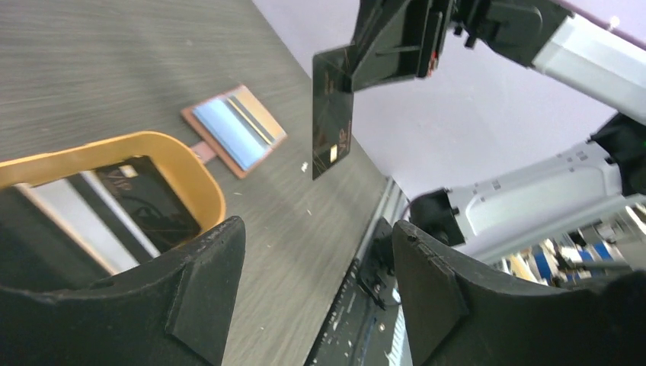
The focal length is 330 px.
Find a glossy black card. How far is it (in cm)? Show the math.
Location: (333, 102)
Edge pixels: (332, 50), (332, 165)
Size in the image = 165 - 50 = 115 px
Real size ≈ 8.0 cm
Depth = focal length × real size / size in the image = 330 × 8.0 / 115 = 23.0 cm
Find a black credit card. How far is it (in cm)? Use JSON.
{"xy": [133, 179], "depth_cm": 27.4}
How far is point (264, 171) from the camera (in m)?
0.445
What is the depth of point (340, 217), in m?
0.536
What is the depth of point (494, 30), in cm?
30.6
